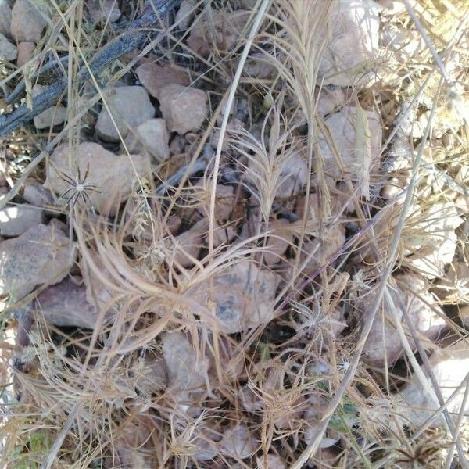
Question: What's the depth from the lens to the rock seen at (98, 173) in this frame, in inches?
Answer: It's roughly 17.7 in from the lens.

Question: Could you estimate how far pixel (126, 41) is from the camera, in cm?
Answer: 45.6 cm from the camera.

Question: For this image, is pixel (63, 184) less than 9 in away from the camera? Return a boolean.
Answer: false

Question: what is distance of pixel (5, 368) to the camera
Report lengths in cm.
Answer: I'd say 46.4 cm.

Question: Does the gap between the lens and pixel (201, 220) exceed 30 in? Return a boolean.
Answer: false

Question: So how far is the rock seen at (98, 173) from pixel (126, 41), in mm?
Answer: My estimate is 80 mm.

